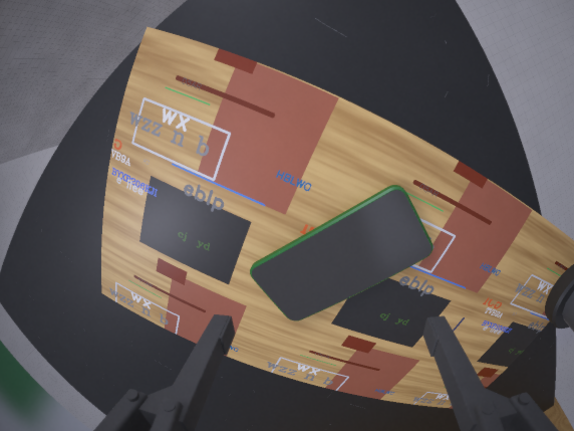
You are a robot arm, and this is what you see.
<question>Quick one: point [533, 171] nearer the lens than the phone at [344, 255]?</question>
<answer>No.</answer>
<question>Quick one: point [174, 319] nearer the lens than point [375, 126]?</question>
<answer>No.</answer>
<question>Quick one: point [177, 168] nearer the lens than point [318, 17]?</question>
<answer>No.</answer>
